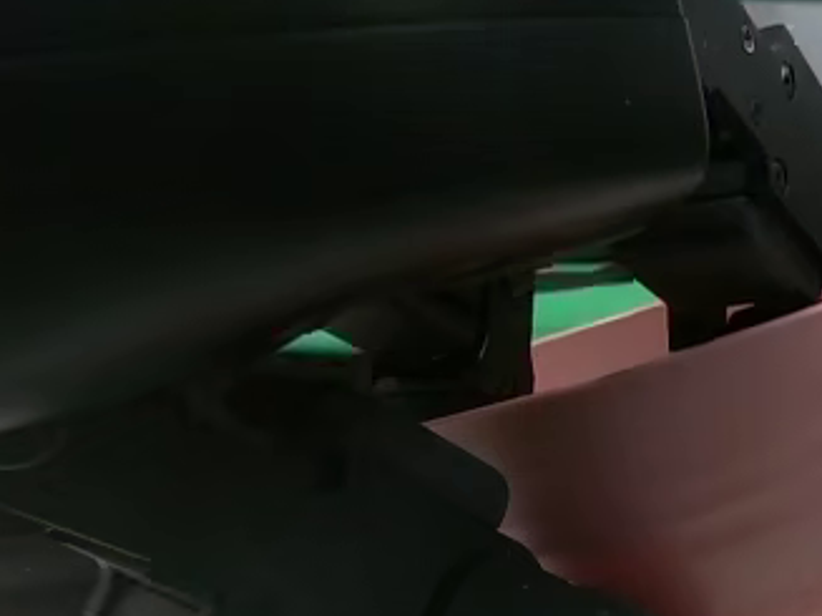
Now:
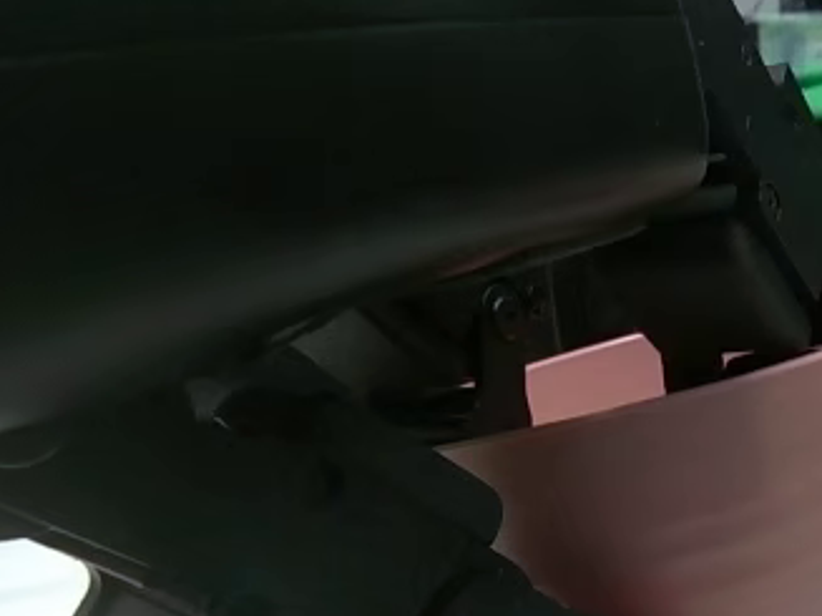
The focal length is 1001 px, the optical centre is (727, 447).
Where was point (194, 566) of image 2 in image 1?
on the gripper
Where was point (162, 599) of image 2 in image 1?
on the gripper
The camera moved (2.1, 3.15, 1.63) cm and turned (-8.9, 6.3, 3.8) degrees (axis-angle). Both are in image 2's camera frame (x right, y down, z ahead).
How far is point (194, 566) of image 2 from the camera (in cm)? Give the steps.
Match in image 1: it moves with the camera, so can't triangulate
Depth by eye ≈ 7.6 cm
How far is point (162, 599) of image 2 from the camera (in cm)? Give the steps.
Match in image 1: it moves with the camera, so can't triangulate
Depth by eye ≈ 7.6 cm
